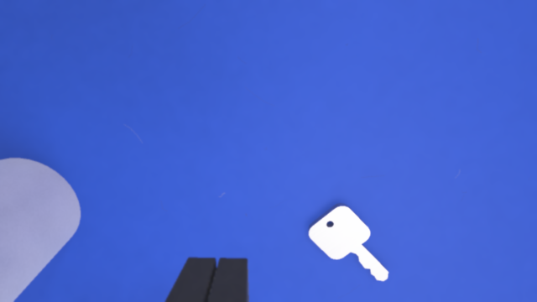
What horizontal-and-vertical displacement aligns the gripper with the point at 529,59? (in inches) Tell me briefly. Correction is 4.7 inches right and 2.1 inches up.
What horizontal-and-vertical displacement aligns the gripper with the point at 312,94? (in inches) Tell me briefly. Correction is 1.2 inches right and 1.5 inches up.
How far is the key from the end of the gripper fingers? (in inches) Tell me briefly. The gap is 3.5 inches.
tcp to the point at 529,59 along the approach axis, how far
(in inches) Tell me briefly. 3.0 inches forward.
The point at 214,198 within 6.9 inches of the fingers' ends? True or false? true
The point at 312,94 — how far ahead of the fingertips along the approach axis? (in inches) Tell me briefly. It's 2.8 inches.
